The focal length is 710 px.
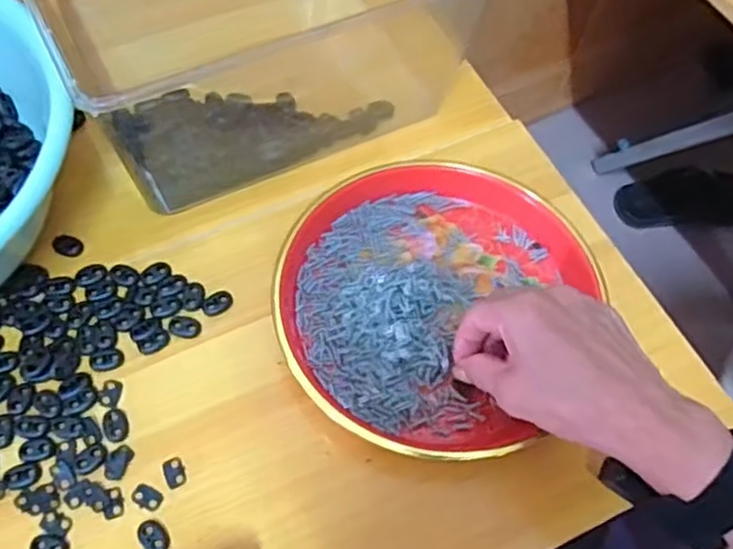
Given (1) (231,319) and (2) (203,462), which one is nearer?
(2) (203,462)

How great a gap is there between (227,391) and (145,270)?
0.106 metres

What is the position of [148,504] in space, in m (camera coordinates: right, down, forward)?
(-0.132, 0.138, 0.415)

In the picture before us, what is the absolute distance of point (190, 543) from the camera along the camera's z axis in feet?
1.335

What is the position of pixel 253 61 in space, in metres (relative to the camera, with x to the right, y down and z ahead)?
(-0.093, -0.174, 0.585)

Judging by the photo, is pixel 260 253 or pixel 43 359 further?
pixel 260 253

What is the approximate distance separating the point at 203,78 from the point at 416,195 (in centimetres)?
20.0

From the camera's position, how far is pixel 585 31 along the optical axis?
99.2cm

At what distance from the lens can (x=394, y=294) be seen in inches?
18.69

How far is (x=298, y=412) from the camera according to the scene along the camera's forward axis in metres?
0.452

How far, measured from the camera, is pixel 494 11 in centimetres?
95.8

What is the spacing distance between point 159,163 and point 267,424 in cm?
18.6

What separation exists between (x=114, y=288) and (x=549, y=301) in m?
0.286

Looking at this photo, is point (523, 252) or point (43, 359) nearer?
point (43, 359)

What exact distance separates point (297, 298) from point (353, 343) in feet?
0.170

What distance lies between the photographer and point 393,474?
1.427 ft

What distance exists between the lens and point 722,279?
109.7cm

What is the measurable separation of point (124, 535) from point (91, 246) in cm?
20.3

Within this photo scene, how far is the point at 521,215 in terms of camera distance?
0.523 meters

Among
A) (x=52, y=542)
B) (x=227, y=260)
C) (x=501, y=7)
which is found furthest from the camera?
(x=501, y=7)

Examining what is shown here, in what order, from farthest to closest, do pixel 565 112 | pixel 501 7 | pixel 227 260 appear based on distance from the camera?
1. pixel 565 112
2. pixel 501 7
3. pixel 227 260

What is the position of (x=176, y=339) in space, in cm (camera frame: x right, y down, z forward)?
(-12.8, 4.4, 46.7)

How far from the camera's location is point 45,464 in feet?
1.379
